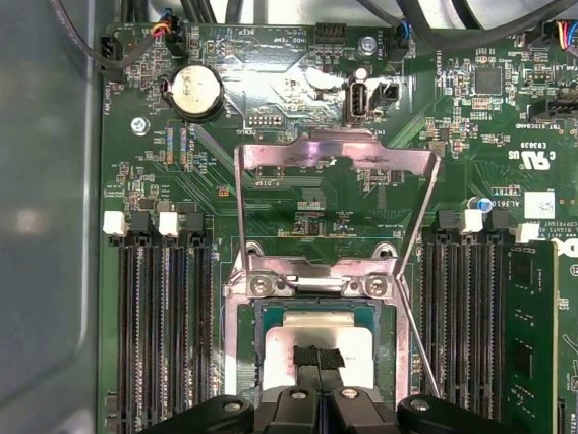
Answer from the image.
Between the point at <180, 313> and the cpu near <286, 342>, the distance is 4.5 centimeters.
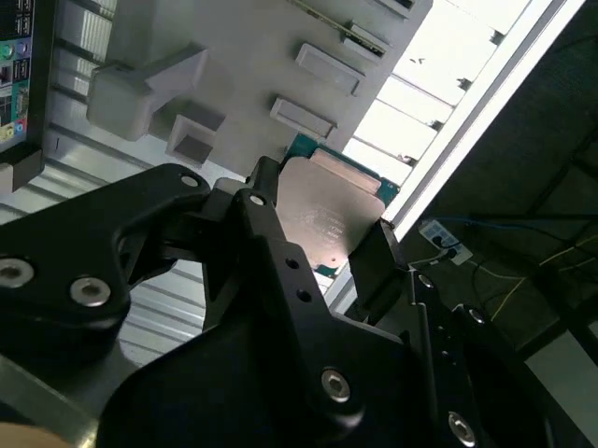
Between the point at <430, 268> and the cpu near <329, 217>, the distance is 140.9 centimeters.
